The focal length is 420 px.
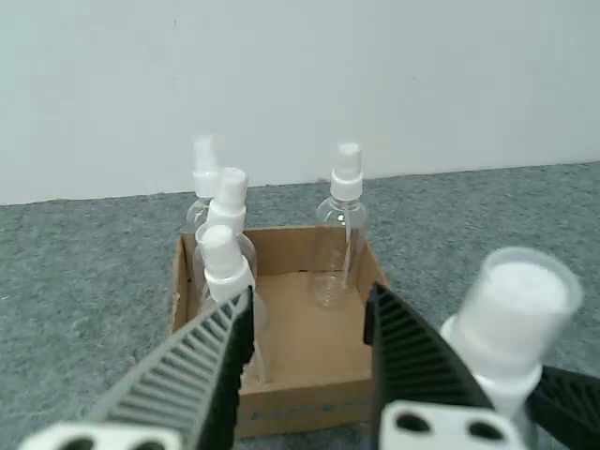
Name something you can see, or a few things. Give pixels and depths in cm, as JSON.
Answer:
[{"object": "box", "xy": [309, 403], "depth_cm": 25.1}, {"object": "white wall", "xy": [375, 75], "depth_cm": 48.5}]

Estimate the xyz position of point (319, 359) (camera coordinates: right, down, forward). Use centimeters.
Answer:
(1.6, 10.0, 31.8)

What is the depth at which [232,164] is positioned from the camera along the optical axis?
1.639ft

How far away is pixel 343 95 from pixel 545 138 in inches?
13.10

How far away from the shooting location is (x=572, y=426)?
0.420 ft

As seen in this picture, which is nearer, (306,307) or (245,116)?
(306,307)

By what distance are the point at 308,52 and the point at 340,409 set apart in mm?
352

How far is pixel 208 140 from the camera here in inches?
11.00

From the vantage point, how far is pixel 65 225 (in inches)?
16.97

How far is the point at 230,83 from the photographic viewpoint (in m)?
0.446

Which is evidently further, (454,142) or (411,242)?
(454,142)

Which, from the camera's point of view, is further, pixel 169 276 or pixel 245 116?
pixel 245 116

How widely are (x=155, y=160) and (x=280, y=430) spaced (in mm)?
324

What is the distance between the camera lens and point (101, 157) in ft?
1.486

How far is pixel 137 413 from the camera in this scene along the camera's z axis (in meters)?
0.079

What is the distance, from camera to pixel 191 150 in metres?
0.476

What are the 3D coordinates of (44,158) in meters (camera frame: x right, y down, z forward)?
(-0.261, -0.070, 0.437)

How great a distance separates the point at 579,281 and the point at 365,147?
277 millimetres
